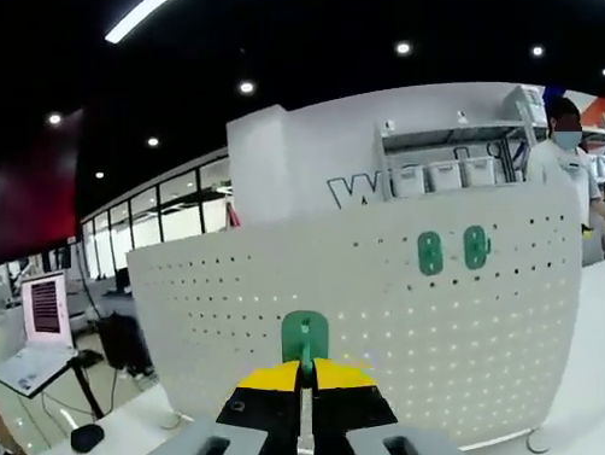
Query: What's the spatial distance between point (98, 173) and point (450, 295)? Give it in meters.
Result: approx. 5.327 meters
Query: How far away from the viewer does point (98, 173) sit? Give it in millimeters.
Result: approx. 3573 millimeters
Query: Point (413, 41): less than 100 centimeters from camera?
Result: no
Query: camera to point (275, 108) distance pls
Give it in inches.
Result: approx. 106.9 inches
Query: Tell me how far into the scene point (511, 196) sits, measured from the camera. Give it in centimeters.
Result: approx. 20.4 centimeters
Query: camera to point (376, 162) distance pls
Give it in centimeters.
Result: approx. 259.5 centimeters
